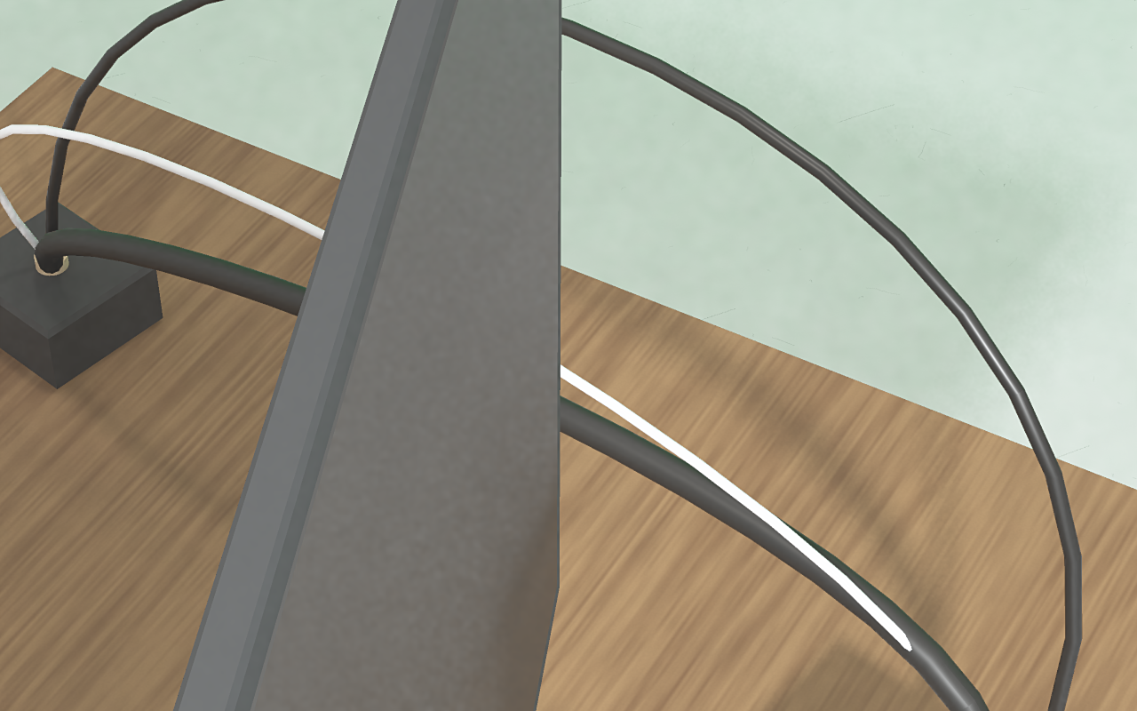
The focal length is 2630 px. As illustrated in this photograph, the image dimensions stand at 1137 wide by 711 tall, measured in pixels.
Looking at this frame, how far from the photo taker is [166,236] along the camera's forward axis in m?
1.100

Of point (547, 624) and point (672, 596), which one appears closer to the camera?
point (547, 624)

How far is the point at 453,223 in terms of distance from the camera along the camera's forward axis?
49.5 cm

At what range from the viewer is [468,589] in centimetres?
57.2

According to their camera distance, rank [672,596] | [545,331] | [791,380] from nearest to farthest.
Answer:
[545,331] → [672,596] → [791,380]

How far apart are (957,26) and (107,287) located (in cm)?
153.5

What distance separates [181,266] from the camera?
92.8 cm

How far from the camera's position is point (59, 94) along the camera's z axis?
3.834 ft

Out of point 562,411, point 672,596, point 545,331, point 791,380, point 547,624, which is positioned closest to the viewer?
point 545,331

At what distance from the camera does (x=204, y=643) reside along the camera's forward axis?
353 mm

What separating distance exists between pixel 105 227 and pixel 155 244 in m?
0.170

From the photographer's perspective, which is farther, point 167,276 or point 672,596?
point 167,276

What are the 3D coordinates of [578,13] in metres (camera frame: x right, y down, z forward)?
(0.010, -0.318, 2.451)

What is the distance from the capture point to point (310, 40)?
95.27 inches

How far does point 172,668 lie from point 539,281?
0.340 metres

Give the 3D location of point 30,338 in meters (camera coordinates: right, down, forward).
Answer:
(-0.209, -0.007, 1.024)

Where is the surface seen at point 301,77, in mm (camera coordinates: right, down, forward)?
(-241, -251, 2380)

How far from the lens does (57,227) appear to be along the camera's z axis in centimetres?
102.1

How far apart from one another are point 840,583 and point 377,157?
0.388 metres

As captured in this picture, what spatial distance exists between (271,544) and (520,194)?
0.774 ft

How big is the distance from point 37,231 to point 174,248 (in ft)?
0.461

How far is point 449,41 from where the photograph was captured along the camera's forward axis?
0.467 meters

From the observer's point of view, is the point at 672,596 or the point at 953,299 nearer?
the point at 953,299
